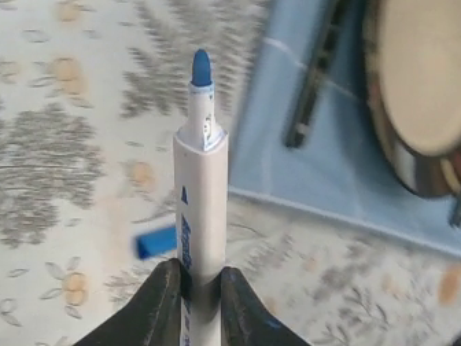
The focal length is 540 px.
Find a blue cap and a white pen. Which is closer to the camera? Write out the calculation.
Blue cap: at (152, 243), depth ≈ 26.7 cm
White pen: at (202, 140), depth ≈ 11.6 cm
Comparison: 11.6 < 26.7
Closer: white pen
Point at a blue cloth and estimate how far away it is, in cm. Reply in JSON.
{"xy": [339, 177], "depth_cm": 35.1}
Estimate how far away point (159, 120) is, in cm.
26.5
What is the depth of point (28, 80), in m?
0.22
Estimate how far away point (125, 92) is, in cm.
25.1
